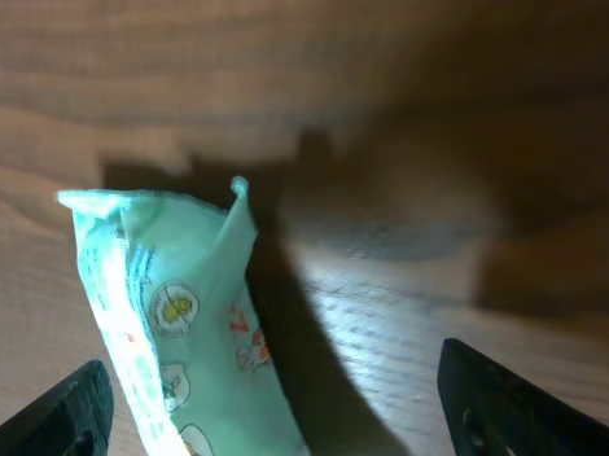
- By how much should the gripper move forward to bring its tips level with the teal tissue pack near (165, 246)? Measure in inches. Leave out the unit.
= 0.7
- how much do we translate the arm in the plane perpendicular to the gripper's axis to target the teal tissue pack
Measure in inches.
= 0.9 to the left, 1.0 up
